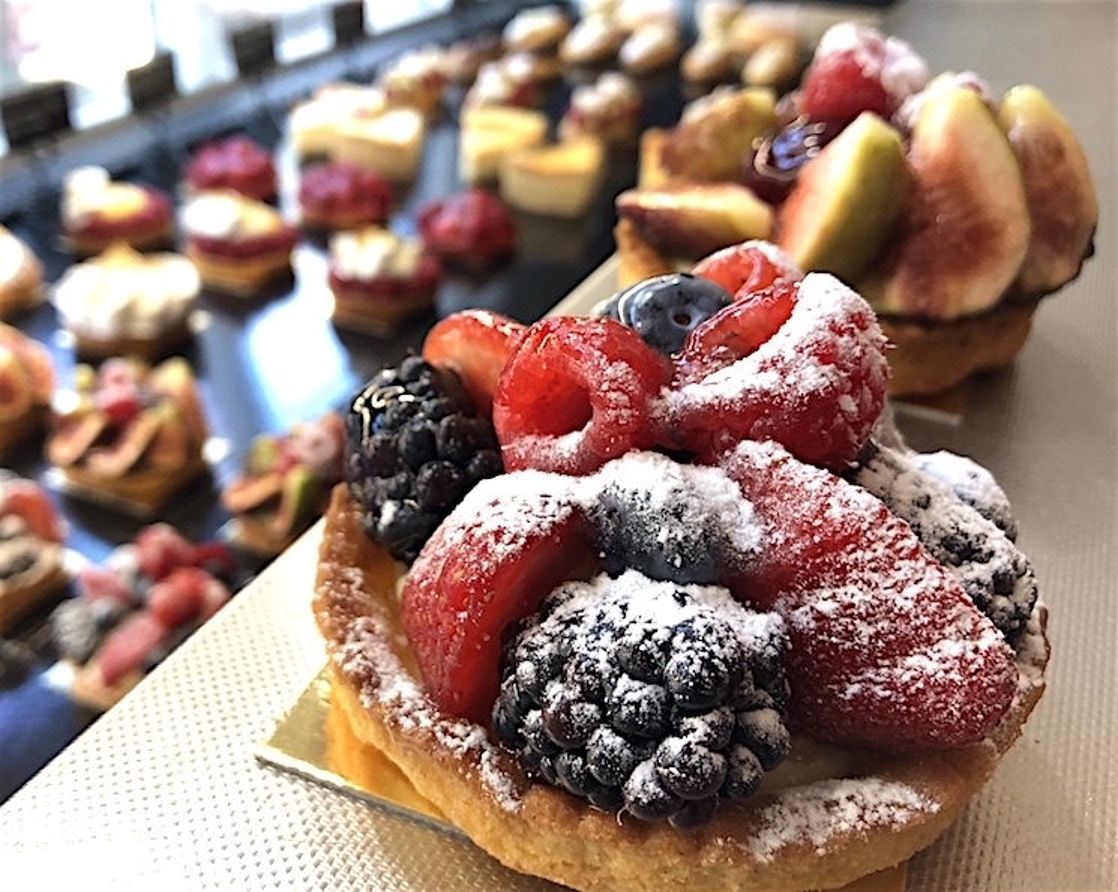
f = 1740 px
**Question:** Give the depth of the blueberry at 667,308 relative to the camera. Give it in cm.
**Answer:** 21.0

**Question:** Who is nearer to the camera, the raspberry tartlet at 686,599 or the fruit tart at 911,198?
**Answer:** raspberry tartlet

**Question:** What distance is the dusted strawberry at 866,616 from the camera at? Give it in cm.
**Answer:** 18.1

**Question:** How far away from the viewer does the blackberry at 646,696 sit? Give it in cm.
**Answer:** 17.2

